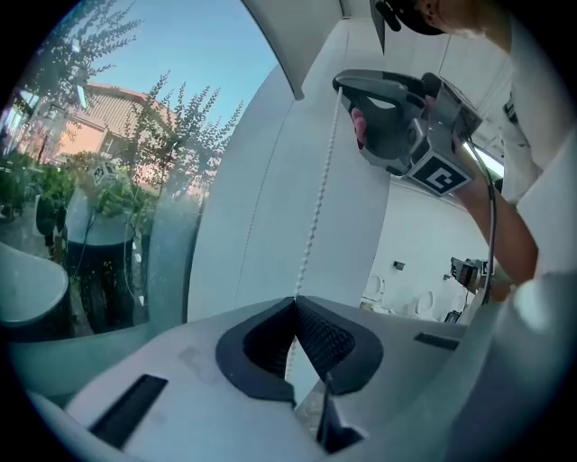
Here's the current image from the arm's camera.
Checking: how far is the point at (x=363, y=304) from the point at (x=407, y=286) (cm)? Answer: 118.2 cm
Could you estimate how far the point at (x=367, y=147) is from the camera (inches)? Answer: 5.3 in
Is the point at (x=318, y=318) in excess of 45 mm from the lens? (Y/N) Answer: Y
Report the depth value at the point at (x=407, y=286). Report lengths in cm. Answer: 172.0 cm
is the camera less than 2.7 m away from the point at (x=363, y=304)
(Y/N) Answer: Y
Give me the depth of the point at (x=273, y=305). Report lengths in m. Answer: 0.089 m
